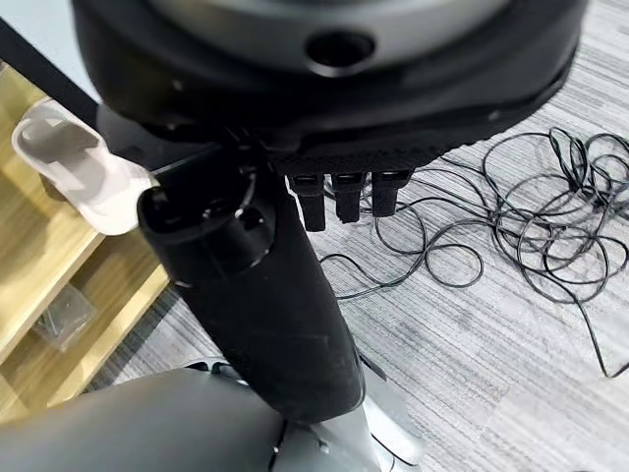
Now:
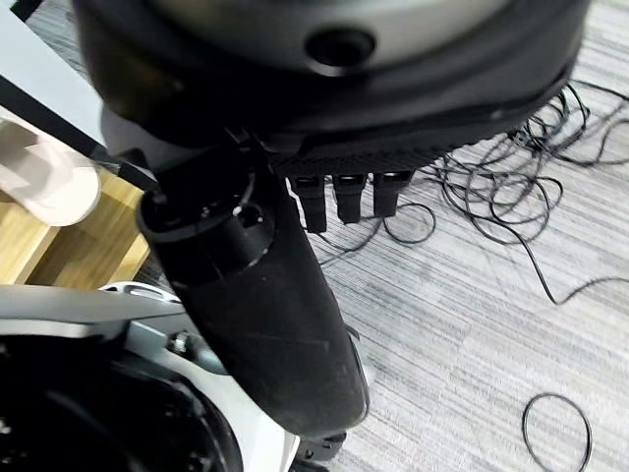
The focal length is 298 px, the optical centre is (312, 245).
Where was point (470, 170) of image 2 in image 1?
[525, 217]
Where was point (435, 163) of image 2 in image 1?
[485, 204]
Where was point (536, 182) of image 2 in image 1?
[596, 239]
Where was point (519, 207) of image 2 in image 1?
[575, 264]
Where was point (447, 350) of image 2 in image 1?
[481, 409]
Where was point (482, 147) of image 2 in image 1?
[539, 193]
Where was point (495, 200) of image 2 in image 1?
[550, 252]
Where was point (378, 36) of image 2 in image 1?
on the gripper
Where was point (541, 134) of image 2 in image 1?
[605, 188]
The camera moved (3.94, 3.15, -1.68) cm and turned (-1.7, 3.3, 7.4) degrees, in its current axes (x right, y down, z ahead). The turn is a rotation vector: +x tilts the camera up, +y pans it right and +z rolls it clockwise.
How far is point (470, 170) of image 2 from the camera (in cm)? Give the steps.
In image 1: (525, 217)
Lens distortion: small
Corrected for the turn = (525, 217) rotated by (1.7, -3.3, -7.4) degrees = (495, 184)
Shift in x = 495 - 470 = 25 px
Pixels from centre = 495 - 312 = 183 px
Depth = (focal length * move right - pixels from centre * move ahead) / shift = (298 * 3.94 - 183 * (-1.68)) / 25 = (1174.12 - (-307.44)) / 25 = 1481.56 / 25 = 59.3 cm
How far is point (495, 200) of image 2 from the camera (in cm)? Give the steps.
In image 1: (550, 252)
Lens distortion: small
Corrected for the turn = (550, 252) rotated by (1.7, -3.3, -7.4) degrees = (522, 215)
Shift in x = 522 - 495 = 27 px
Pixels from centre = 522 - 312 = 210 px
Depth = (focal length * move right - pixels from centre * move ahead) / shift = (298 * 3.94 - 210 * (-1.68)) / 27 = (1174.12 - (-352.8)) / 27 = 1526.92 / 27 = 56.6 cm
